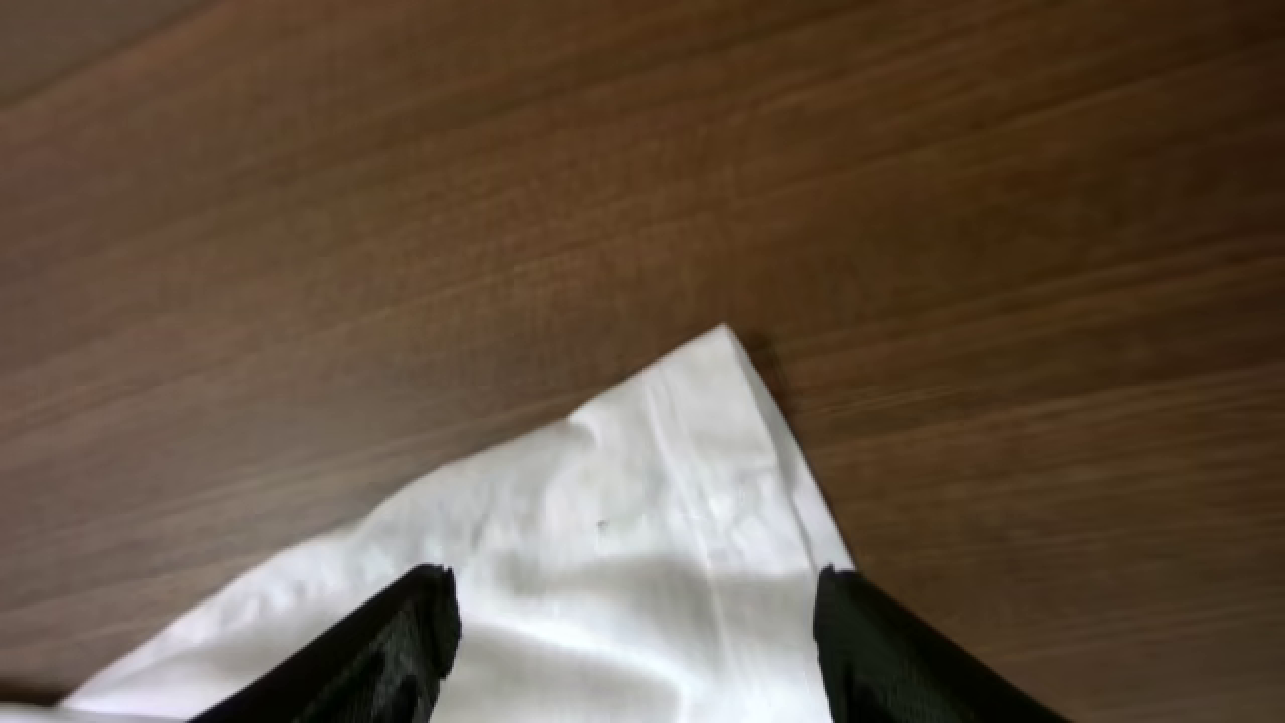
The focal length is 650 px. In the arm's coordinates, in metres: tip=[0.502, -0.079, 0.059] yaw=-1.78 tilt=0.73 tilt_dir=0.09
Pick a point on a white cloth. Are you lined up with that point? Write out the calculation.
White cloth: at (631, 533)
Where the gripper would land if it went straight down: (710, 573)
Offset right in the picture ≈ -0.020 m
Offset up in the picture ≈ 0.009 m
Picture right, in the arm's axes = (cos(yaw), sin(yaw)) = (cos(-1.78), sin(-1.78)) = (-0.208, -0.978)
Picture up, in the arm's axes = (-sin(yaw), cos(yaw)) = (0.978, -0.208)
Move = offset right × picture right + offset up × picture up = -0.020 × (-0.208, -0.978) + 0.009 × (0.978, -0.208) = (0.013, 0.018) m
Target = tip + move = (0.502, -0.079) + (0.013, 0.018) = (0.515, -0.061) m
Distance to move = √(0.013² + 0.018²) = 0.022 m
Lined up (within 0.02 m)? 0.022 ≥ 0.02, so no
